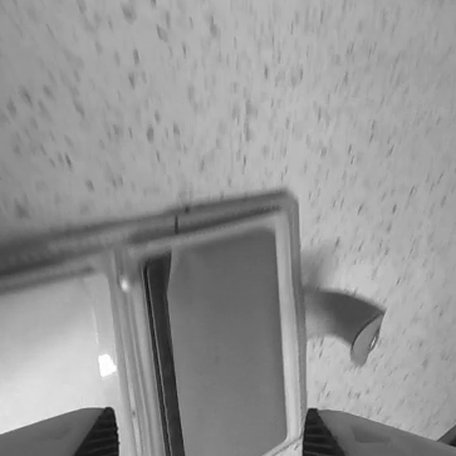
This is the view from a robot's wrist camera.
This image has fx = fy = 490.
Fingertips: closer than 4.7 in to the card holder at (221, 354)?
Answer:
Yes.
